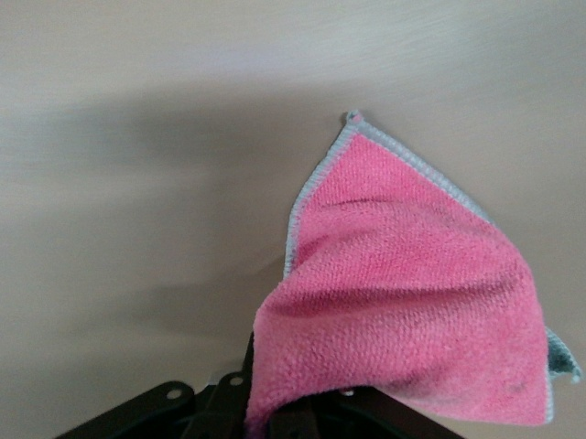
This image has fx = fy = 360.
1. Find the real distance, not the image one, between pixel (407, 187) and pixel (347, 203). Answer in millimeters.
25 millimetres
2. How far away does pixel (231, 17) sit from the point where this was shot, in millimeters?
127 millimetres
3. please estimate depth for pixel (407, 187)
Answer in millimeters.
143 millimetres
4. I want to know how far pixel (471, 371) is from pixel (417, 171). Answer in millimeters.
78 millimetres
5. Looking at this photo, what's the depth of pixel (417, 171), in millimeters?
143 millimetres
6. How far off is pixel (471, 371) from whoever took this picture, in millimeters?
129 millimetres
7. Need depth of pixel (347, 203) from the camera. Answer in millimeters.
144 millimetres
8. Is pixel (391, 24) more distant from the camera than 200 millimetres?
no
